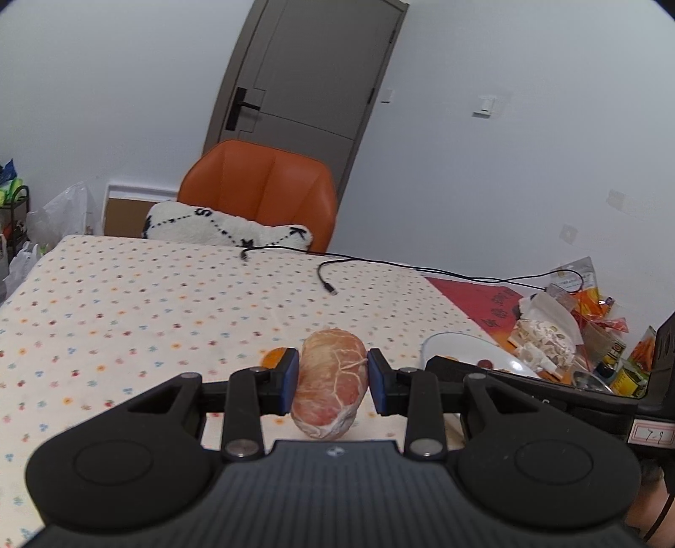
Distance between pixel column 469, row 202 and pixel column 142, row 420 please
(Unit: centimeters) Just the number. 126.4
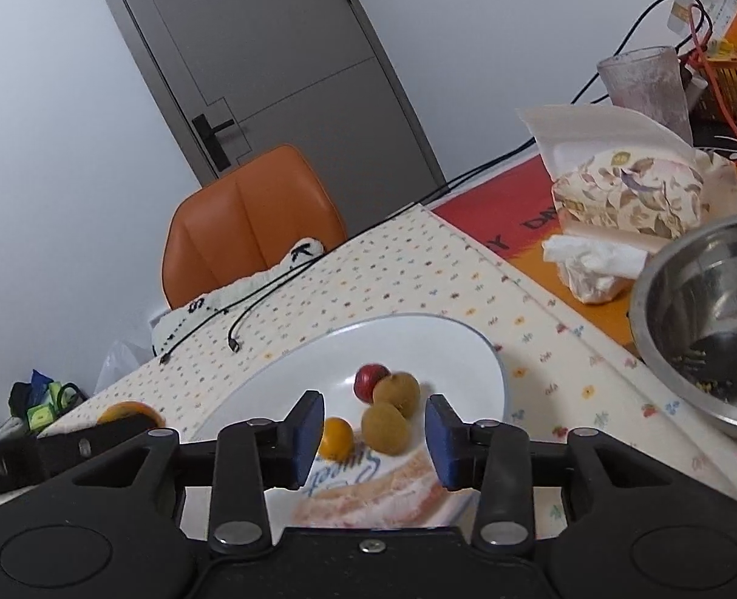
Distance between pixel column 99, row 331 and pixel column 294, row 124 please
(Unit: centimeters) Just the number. 121.4
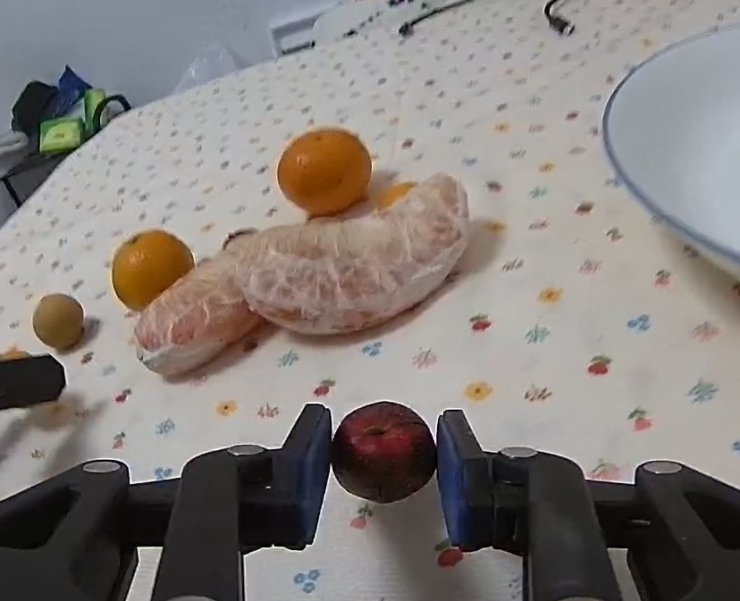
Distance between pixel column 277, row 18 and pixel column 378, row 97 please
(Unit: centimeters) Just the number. 149.5
